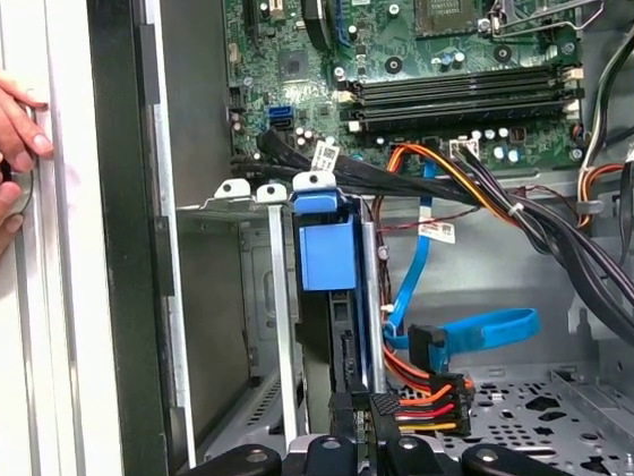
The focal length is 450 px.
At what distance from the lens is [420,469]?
3.81 inches

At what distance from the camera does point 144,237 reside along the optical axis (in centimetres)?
17.5

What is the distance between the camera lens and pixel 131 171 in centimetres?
17.6

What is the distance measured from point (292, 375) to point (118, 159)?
112 mm

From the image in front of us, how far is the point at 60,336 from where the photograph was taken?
372 mm

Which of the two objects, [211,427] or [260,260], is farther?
[260,260]

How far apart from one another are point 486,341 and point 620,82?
0.227m

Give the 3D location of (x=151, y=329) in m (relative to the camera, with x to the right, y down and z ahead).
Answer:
(-0.064, 0.035, 0.175)

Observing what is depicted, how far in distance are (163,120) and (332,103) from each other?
16.6cm

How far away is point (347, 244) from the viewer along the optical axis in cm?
18.1

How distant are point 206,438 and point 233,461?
13.5 cm

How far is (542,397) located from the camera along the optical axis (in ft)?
0.934

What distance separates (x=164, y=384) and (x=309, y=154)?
0.193m

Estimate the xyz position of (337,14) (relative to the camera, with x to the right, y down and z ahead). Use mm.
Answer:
(15, -154, 309)

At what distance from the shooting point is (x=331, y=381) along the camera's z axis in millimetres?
187

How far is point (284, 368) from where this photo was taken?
0.618 ft

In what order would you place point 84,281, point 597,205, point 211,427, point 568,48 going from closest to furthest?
1. point 211,427
2. point 597,205
3. point 568,48
4. point 84,281

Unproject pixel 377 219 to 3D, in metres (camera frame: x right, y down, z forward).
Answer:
(0.036, -0.011, 0.267)

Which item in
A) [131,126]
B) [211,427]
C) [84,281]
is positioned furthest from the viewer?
[84,281]

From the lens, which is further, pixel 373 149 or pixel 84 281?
pixel 84 281

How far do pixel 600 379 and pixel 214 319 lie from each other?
26.2 centimetres

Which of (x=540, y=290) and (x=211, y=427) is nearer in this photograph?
(x=211, y=427)

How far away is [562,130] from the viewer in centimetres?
30.2
